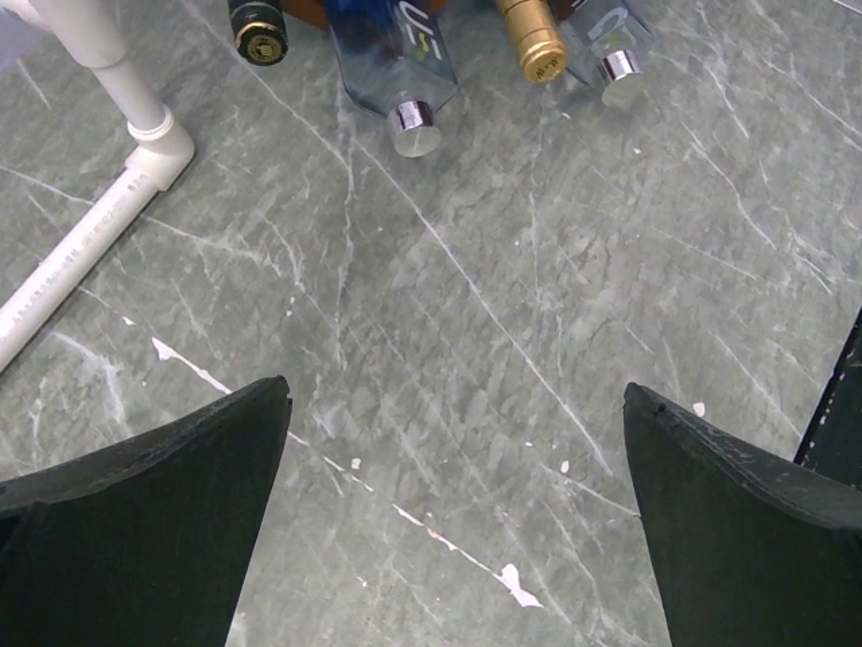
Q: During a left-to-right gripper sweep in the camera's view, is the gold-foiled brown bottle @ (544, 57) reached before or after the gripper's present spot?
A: after
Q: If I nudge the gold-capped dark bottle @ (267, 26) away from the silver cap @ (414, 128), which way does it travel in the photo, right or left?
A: left
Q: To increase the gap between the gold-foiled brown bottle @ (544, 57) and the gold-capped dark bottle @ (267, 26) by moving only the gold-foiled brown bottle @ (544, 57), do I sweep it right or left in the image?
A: right
